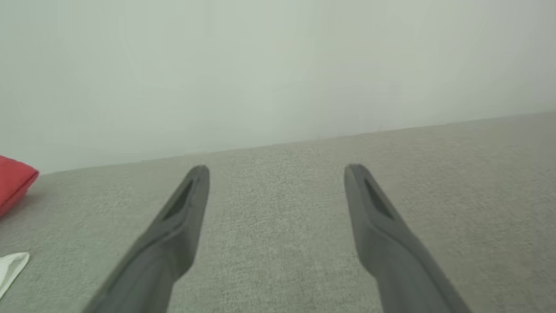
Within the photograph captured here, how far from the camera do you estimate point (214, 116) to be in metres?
0.504

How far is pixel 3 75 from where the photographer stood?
1.445 ft

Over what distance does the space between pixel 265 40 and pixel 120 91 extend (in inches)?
8.57

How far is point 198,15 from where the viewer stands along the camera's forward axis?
1.458ft

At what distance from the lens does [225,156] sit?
34.4 centimetres

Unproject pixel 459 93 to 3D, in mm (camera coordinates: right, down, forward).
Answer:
(296, -102, 544)

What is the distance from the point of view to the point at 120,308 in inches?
2.36

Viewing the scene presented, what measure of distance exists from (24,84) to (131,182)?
28.6cm

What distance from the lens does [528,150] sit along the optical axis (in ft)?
0.991

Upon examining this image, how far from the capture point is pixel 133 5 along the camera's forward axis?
1.407ft

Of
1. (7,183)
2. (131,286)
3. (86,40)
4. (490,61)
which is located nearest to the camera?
(131,286)

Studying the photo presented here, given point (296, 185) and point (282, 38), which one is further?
point (282, 38)

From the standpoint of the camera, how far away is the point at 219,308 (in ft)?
0.570

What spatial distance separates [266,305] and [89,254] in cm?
13.1

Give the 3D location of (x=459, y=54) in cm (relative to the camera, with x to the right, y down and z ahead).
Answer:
(28.1, -15.7, 51.6)

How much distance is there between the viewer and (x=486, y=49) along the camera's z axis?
0.519 metres

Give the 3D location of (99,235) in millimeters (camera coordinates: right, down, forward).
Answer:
(-131, 58, 237)

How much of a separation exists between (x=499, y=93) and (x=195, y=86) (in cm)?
49.4

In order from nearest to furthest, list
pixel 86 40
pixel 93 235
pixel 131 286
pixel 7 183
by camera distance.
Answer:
pixel 131 286, pixel 93 235, pixel 7 183, pixel 86 40

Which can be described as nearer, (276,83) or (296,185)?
(296,185)

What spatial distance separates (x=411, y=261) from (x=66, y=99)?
522 millimetres

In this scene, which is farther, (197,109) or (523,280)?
(197,109)

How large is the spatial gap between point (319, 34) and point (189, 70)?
192 millimetres
